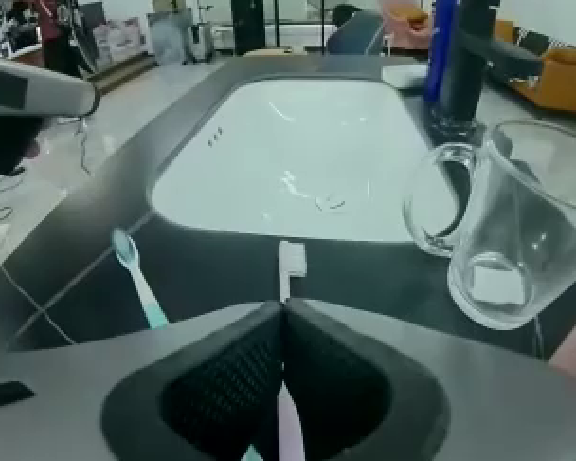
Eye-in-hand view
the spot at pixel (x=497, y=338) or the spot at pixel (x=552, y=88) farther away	the spot at pixel (x=552, y=88)
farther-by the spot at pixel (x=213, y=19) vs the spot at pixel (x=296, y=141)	3156mm
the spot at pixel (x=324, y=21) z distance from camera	3198mm
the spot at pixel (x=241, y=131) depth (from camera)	358mm
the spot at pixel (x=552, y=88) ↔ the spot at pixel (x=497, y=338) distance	2760mm
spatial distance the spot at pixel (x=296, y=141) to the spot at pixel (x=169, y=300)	240mm
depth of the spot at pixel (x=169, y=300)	177mm
